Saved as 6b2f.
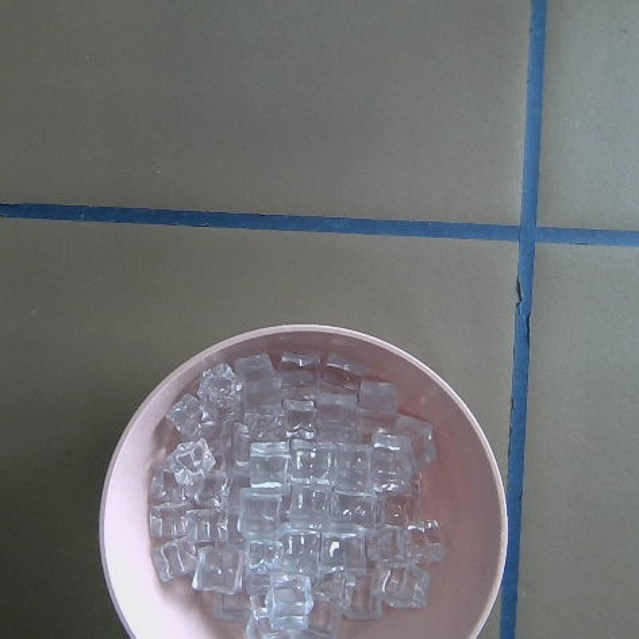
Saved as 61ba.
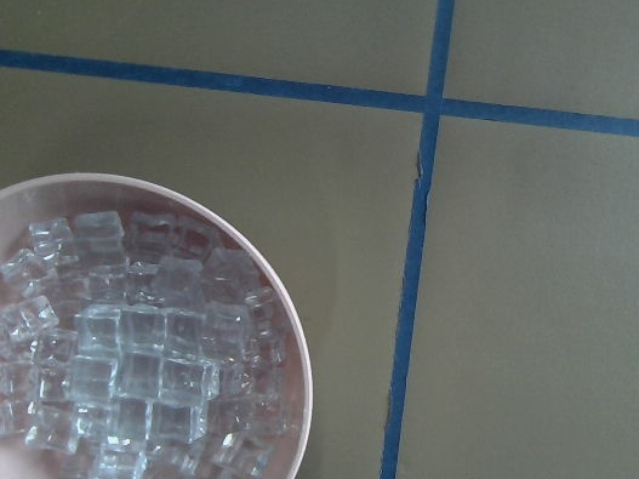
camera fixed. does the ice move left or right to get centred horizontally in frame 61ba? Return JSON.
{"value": "right"}
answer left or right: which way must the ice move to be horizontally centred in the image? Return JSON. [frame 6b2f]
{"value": "right"}
